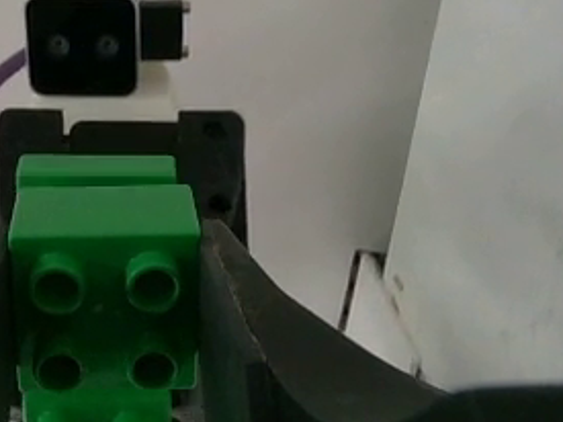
> Give me the range from the camera to the point at (x=95, y=361).
approx. 5.5 inches
> Depth reading at the point at (x=334, y=171)?
approx. 31.2 inches
> When you look at this photo, can you tell me which of the two, the point at (x=179, y=78) or the point at (x=105, y=252), is positioned farther away from the camera that took it?
the point at (x=179, y=78)
